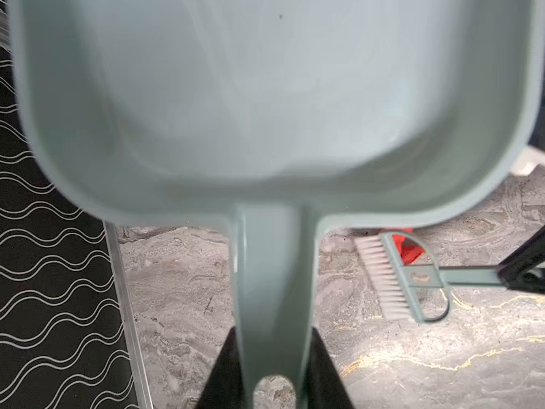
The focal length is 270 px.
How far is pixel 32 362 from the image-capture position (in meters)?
0.363

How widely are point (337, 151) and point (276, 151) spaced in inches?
0.64

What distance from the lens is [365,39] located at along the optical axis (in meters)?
0.065

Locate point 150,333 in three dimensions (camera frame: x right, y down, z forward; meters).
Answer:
(-0.188, 0.185, 0.434)

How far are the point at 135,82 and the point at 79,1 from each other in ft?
0.069

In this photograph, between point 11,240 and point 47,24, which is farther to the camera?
point 11,240

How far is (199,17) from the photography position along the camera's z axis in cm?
6.8

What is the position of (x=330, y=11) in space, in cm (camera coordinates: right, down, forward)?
(1.4, -4.4, 6.4)

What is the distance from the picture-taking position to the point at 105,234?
1.711 ft

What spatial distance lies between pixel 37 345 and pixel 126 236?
0.164 meters

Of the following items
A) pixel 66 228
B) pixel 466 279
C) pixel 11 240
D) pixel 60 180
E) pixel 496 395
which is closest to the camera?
pixel 60 180

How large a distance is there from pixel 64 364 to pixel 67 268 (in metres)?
0.127

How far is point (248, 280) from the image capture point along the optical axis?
7.4 centimetres

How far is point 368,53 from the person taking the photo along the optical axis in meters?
0.066

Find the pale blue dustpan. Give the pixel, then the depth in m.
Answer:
[274,86], 0.070 m

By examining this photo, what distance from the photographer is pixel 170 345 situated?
1.392ft

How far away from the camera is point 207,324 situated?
41.0cm

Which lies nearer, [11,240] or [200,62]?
[200,62]
